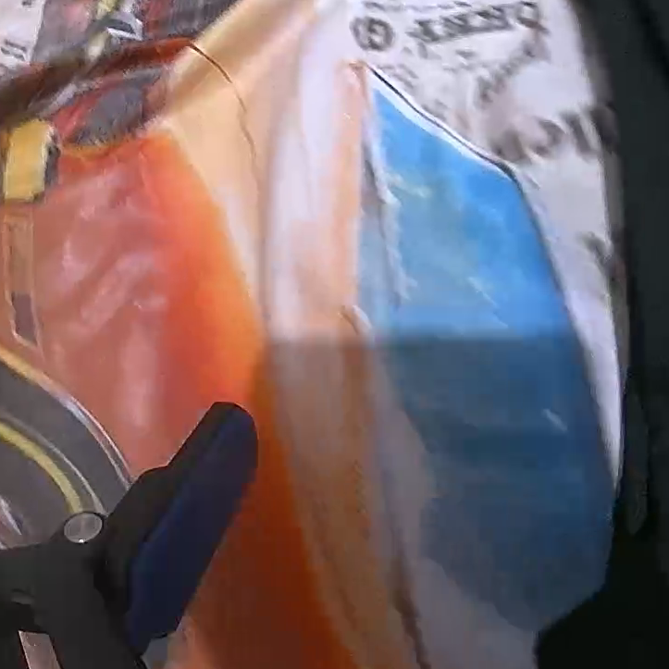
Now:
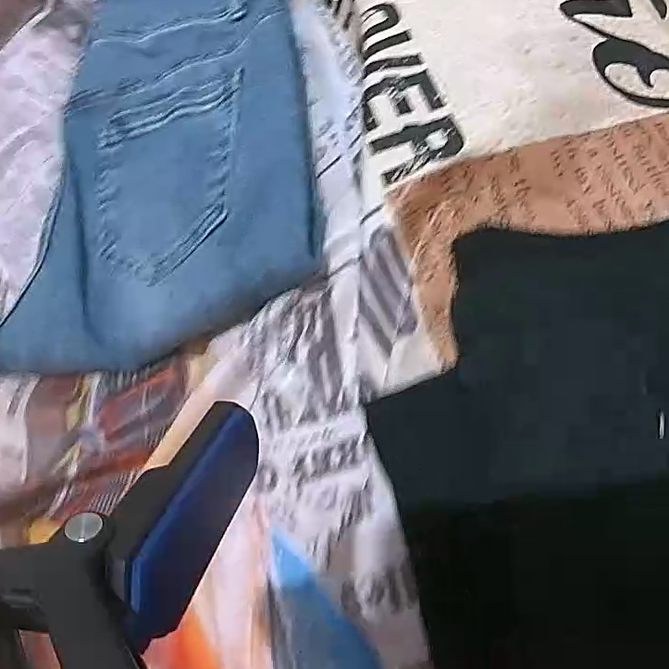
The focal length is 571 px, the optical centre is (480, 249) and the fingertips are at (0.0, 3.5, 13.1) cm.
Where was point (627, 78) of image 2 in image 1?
out of view
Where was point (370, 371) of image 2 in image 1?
out of view
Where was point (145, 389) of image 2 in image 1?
out of view
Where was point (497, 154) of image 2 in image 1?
out of view
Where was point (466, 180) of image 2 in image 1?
out of view
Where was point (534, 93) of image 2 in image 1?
out of view
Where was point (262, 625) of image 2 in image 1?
[351, 197]
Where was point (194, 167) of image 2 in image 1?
out of view
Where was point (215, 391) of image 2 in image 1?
out of view
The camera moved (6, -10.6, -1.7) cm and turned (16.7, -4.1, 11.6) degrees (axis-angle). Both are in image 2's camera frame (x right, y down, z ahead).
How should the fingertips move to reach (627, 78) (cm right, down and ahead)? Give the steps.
In image 1: out of view, so can't triangulate
Depth ~ 29.3 cm
Right of the camera ~ 8.0 cm
Down from the camera ~ -9.3 cm
From the fingertips = (right, down, depth) - fingertips = (8.0, -9.3, 29.3) - (0.0, 3.5, 13.1) = (8.0, -12.8, 16.2) cm
If I closed now, would that point be between the fingertips? no
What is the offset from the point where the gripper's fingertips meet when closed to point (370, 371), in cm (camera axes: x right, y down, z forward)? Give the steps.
In image 1: out of view, so can't triangulate
Depth ~ 22.6 cm
Right of the camera ~ -4.5 cm
Down from the camera ~ 5.0 cm
From the fingertips = (right, down, depth) - fingertips = (-4.5, 5.0, 22.6) - (0.0, 3.5, 13.1) = (-4.5, 1.5, 9.5) cm
If I closed now, would that point be between the fingertips? no
